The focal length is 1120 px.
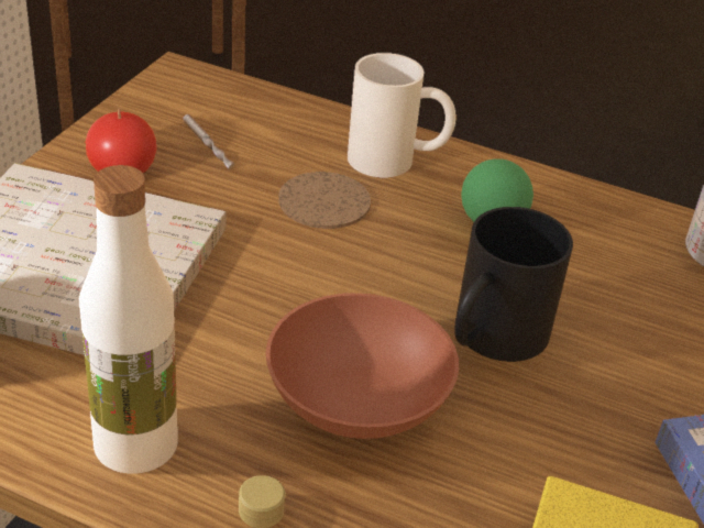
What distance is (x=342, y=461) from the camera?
0.816 metres

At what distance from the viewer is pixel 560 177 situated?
1130mm

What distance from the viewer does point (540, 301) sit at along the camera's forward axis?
87.7 centimetres

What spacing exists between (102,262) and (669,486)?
438 millimetres

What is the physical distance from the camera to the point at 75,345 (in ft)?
2.875

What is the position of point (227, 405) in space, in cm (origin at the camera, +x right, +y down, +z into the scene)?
(-9.5, 10.7, 85.1)

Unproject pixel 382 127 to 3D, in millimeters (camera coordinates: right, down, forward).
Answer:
(29, -131, 1070)

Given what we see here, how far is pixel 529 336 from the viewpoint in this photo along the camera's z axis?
0.898m

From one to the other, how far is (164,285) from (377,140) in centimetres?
41.0

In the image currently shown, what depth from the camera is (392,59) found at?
1095 millimetres

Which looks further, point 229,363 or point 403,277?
point 403,277

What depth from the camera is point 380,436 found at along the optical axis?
2.625 ft

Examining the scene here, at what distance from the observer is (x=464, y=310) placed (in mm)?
854

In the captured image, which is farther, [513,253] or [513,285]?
[513,253]

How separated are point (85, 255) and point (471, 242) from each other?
32.4 cm

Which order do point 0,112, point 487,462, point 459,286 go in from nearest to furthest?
1. point 487,462
2. point 459,286
3. point 0,112

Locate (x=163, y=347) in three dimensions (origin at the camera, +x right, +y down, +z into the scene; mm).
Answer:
(-123, 54, 734)

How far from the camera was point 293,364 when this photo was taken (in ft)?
2.844

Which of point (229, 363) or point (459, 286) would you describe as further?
point (459, 286)

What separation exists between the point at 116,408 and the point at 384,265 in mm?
323

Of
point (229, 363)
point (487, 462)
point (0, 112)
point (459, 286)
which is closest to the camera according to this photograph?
point (487, 462)

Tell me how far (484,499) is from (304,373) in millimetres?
172

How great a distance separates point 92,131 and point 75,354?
25.1 cm
